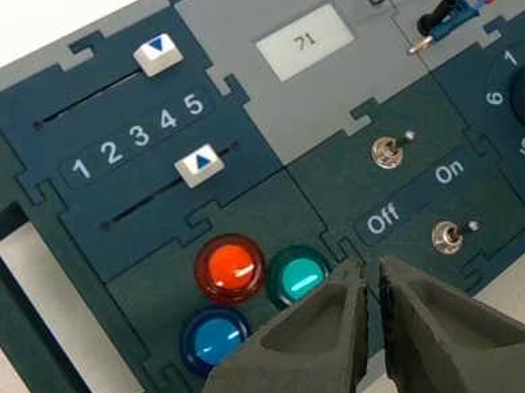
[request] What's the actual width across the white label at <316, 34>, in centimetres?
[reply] 2.5cm or so.
